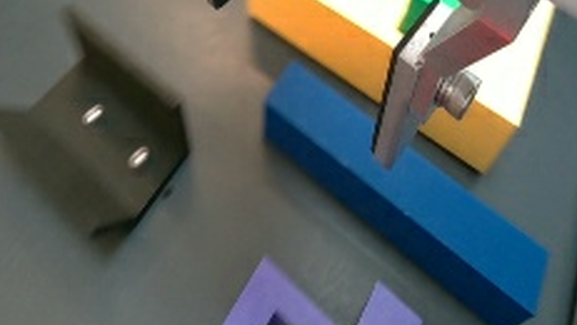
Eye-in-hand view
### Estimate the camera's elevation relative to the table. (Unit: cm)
The camera is at 26.1 cm.

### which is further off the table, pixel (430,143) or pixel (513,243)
Pixel (513,243) is higher.

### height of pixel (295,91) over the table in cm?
Its height is 3.6 cm.

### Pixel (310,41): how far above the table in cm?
Its height is 1.6 cm.

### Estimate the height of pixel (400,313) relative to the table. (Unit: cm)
It's 3.0 cm up.

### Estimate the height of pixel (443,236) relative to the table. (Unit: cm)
It's 3.6 cm up.

